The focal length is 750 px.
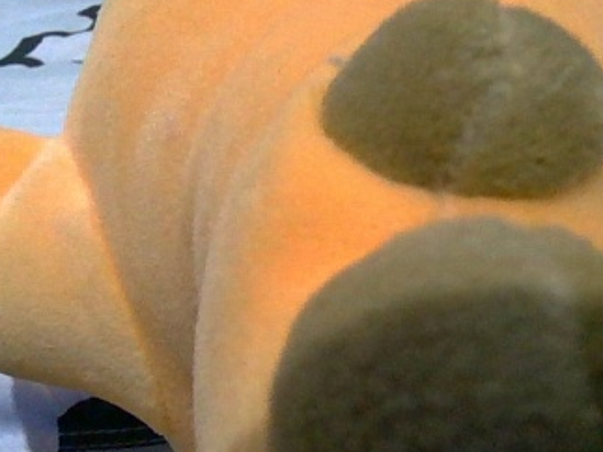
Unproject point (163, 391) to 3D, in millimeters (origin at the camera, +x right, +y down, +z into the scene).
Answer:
(-21, 25, 110)

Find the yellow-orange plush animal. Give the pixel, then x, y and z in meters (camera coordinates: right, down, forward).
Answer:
[411,282], at (0.008, 0.004, 0.053)

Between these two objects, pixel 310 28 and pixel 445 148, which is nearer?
pixel 445 148

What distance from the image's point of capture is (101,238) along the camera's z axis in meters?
0.11

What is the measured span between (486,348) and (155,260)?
6.2cm

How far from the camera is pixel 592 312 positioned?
5.0cm

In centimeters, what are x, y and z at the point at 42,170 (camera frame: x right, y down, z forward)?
(-4.0, -0.8, 11.9)

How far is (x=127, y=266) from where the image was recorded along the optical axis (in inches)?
4.25

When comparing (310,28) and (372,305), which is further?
(310,28)

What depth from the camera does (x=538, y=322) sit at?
0.05 meters

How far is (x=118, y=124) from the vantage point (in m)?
0.11

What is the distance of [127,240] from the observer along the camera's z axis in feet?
0.35

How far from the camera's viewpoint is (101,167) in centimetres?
11.3

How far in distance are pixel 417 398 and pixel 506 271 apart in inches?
0.44

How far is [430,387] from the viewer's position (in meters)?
0.05
